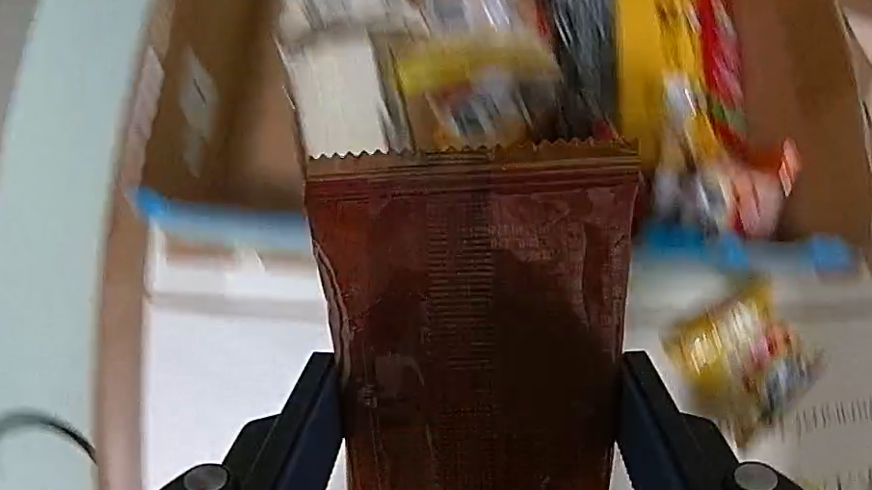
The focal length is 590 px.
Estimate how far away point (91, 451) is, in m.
0.278
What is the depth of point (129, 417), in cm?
28.8
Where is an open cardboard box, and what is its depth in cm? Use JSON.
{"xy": [823, 16], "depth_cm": 30.1}
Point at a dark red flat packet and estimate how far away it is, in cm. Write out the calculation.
Position in the image: (476, 339)
Opposite edges: (337, 358), (621, 336)
Span in pixels = √((621 - 337)² + (358 - 336)²) = 285 px
Real span ≈ 5.3 cm
Distance from the camera = focal length · real span / span in pixels = 590 · 5.3 / 285 = 11.0 cm
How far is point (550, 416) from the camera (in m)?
0.107
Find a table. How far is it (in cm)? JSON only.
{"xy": [201, 373], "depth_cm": 30.2}
